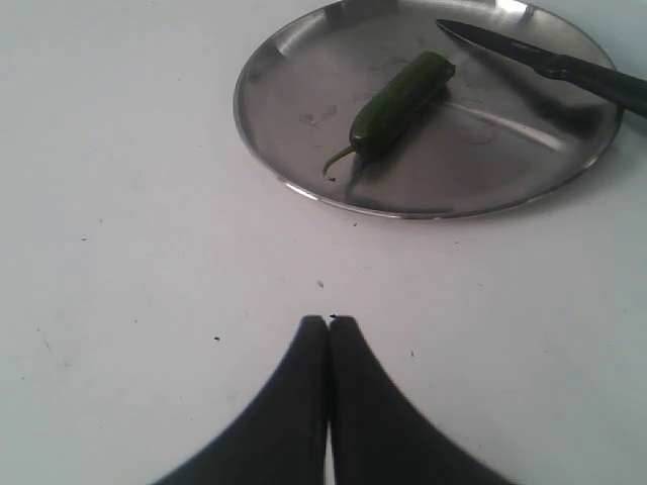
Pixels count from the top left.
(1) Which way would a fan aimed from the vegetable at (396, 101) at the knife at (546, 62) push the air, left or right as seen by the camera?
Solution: right
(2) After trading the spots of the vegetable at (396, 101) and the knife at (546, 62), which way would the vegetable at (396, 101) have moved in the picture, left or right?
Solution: right
